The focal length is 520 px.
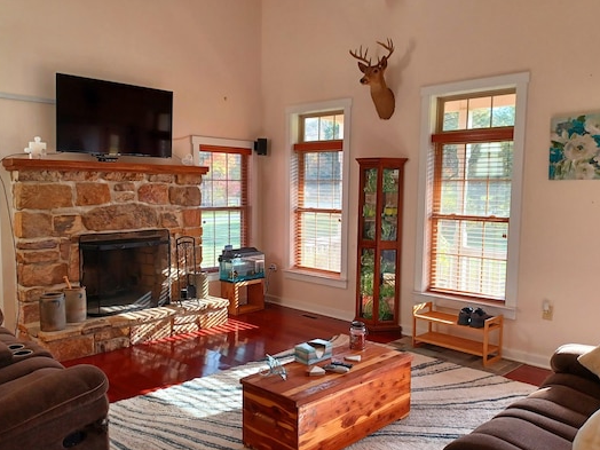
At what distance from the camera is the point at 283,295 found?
6246 millimetres

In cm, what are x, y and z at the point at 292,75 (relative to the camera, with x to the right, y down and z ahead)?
(-9, -170, 596)

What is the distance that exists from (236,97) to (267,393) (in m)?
4.18

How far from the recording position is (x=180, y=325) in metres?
4.96

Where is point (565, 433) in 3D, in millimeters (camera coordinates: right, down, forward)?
(1057, 833, 2104)

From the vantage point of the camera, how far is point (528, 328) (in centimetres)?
436

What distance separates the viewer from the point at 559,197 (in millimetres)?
4159

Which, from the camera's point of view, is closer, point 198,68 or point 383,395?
point 383,395

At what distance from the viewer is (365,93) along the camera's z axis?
5300 millimetres

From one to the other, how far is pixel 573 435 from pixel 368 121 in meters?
3.76

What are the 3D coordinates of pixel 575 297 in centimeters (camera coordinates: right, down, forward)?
(214, 56, 412)

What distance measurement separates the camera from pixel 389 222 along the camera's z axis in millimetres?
5101

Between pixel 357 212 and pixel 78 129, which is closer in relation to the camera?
pixel 78 129

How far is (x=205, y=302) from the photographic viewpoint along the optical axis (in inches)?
205

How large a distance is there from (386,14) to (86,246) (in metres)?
3.56

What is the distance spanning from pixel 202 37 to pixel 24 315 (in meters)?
3.35

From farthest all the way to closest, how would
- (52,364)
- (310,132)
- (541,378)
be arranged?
(310,132) → (541,378) → (52,364)

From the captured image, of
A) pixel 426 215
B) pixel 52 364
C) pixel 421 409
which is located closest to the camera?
pixel 52 364

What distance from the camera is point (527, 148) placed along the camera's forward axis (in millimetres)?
4297

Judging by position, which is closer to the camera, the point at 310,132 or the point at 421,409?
the point at 421,409

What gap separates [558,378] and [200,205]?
3.82 meters

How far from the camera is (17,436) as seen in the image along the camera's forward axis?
206cm

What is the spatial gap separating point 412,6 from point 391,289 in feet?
8.76
